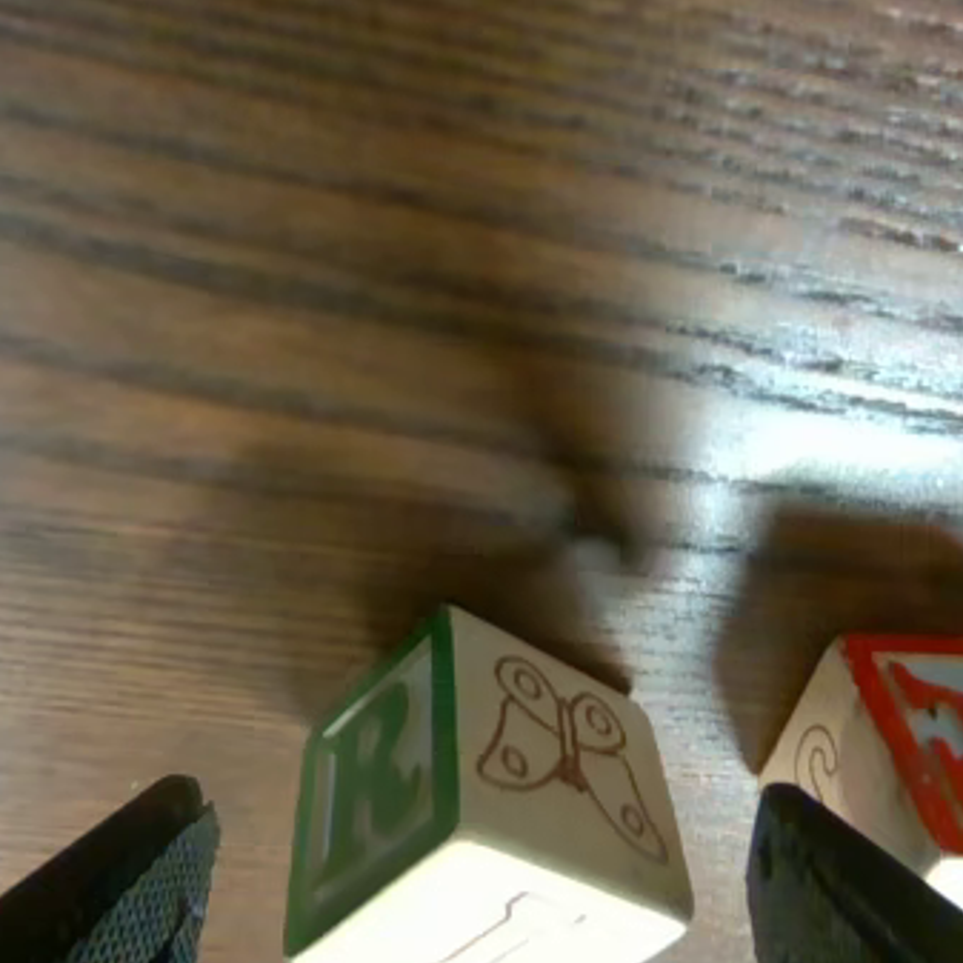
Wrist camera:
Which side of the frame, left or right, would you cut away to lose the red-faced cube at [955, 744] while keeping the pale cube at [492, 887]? right
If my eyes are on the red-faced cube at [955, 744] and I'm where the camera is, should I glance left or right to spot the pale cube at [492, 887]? left
